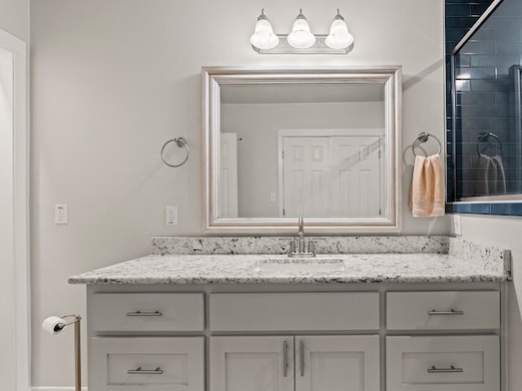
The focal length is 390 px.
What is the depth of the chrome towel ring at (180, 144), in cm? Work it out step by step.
Endpoints: (176, 137), (176, 167)
Actual size ≈ 16.7 cm
Size in pixels = 167 − 137 = 30 px
Depth = focal length × actual size / size in pixels = 390 × 16.7 / 30 = 217.1 cm
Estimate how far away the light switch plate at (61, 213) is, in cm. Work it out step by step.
Endpoints: (61, 204), (61, 224)
Actual size ≈ 11.2 cm
Size in pixels = 224 − 204 = 20 px
Depth = focal length × actual size / size in pixels = 390 × 11.2 / 20 = 218.4 cm
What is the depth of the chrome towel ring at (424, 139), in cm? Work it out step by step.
Endpoints: (411, 147), (442, 147)
Actual size ≈ 17.3 cm
Size in pixels = 442 − 411 = 31 px
Depth = focal length × actual size / size in pixels = 390 × 17.3 / 31 = 217.6 cm
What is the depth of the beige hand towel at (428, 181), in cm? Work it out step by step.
Endpoints: (428, 155), (428, 217)
Actual size ≈ 32.3 cm
Size in pixels = 217 − 155 = 62 px
Depth = focal length × actual size / size in pixels = 390 × 32.3 / 62 = 203.2 cm
